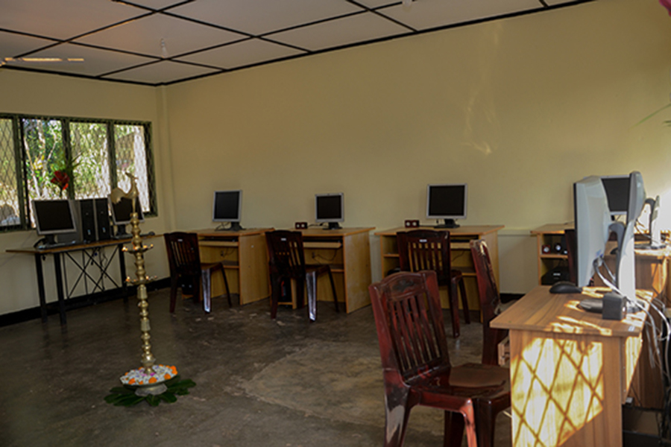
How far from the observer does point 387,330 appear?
89.6 inches

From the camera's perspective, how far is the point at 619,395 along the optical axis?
196cm

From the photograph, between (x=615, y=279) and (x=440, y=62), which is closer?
(x=615, y=279)

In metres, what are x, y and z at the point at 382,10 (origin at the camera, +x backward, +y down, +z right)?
(-4.99, -1.93, 0.42)

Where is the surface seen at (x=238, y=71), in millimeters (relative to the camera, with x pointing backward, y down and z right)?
(-7180, -1975, -1266)

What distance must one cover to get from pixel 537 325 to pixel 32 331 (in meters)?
5.38

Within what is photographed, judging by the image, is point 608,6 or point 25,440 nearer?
point 25,440

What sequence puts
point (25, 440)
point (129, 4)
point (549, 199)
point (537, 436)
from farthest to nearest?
point (549, 199), point (129, 4), point (25, 440), point (537, 436)

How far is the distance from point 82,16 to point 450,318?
4221 millimetres

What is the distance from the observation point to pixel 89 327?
18.8 ft

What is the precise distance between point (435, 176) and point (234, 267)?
8.17 feet

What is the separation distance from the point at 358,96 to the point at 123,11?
2.69m

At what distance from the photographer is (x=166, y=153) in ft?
26.0

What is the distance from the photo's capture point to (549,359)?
207 cm

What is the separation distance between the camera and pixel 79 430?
10.7 feet

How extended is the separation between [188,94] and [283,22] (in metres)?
2.93

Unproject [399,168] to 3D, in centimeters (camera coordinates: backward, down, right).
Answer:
(-614, -61, 71)

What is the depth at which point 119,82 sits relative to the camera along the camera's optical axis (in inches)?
291

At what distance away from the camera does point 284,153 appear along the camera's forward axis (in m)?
6.94

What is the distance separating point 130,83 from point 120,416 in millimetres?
5347

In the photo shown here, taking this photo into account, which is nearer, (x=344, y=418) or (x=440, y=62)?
(x=344, y=418)

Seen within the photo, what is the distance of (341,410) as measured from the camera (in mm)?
3312

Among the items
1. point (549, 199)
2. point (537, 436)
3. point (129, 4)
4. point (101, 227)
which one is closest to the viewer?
point (537, 436)
